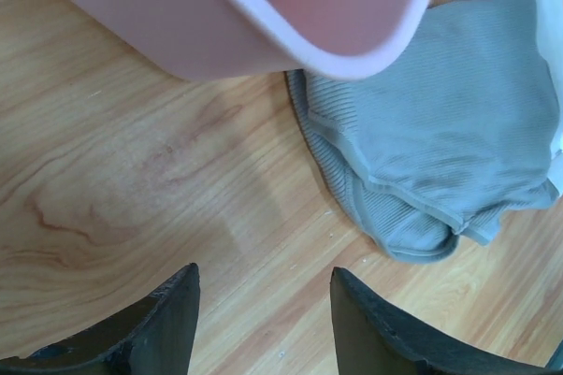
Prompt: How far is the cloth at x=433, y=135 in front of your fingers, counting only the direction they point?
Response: approximately 4 in

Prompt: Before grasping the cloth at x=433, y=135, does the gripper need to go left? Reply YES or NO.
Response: NO

